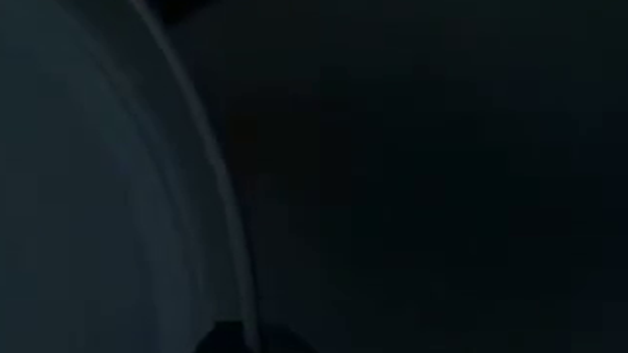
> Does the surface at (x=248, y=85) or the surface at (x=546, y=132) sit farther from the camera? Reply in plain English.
I'd go with the surface at (x=248, y=85).
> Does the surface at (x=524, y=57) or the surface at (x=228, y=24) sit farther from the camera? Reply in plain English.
I'd go with the surface at (x=228, y=24).
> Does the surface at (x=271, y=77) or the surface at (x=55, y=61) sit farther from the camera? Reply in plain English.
I'd go with the surface at (x=271, y=77).
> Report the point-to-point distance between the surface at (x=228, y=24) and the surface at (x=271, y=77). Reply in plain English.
Roughly 3.4 centimeters in a straight line.
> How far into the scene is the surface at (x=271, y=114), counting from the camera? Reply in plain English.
Around 29.7 centimeters.
